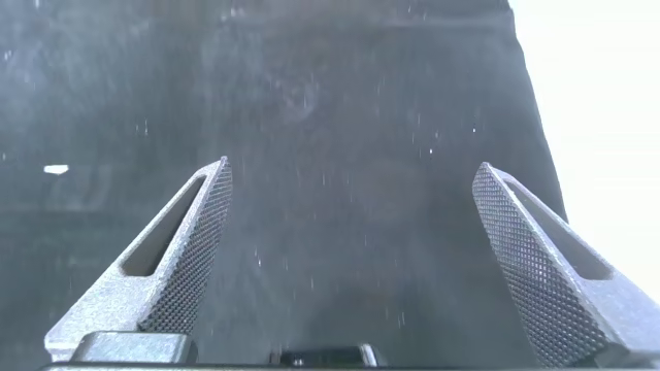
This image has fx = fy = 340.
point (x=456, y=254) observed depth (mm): 303
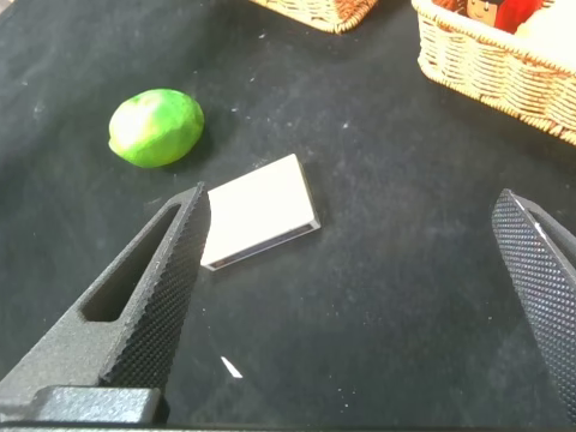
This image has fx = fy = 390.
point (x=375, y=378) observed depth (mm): 242
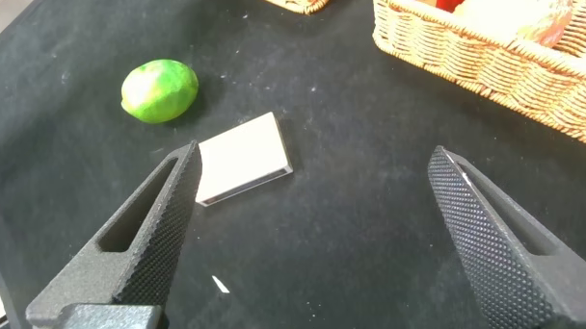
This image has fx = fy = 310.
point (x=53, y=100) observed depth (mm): 461
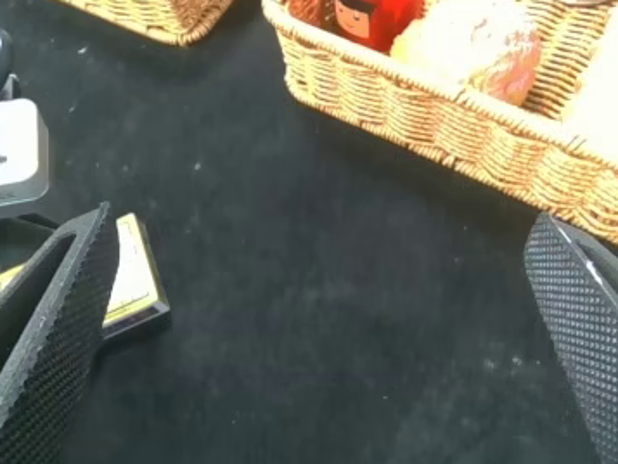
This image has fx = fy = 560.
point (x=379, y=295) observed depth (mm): 305
